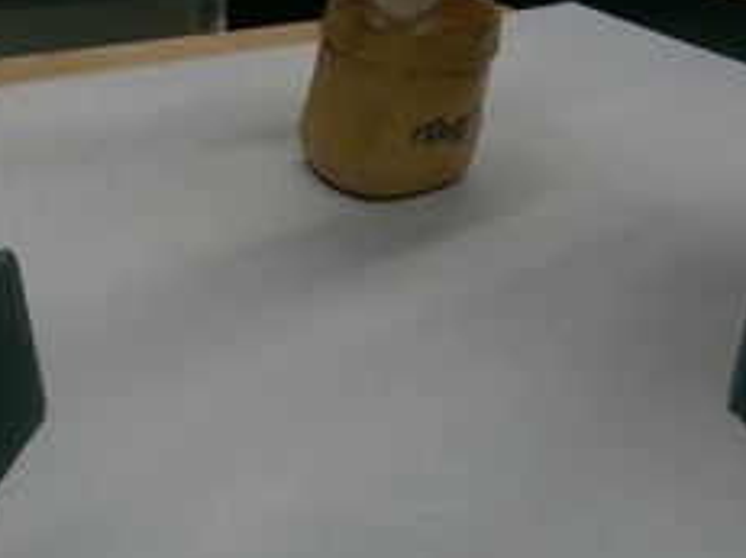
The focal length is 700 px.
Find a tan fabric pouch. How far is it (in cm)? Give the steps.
Position in the image: (402, 91)
Endpoints: (315, 71), (478, 108)
Span in the image = √((478 − 315)² + (108 − 71)²) = 167 px
Actual span ≈ 7.3 cm
Distance from the camera = focal length × actual span / span in the image = 700 × 7.3 / 167 = 30.6 cm
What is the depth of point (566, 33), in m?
0.589
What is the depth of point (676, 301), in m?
0.277
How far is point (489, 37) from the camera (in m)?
0.295
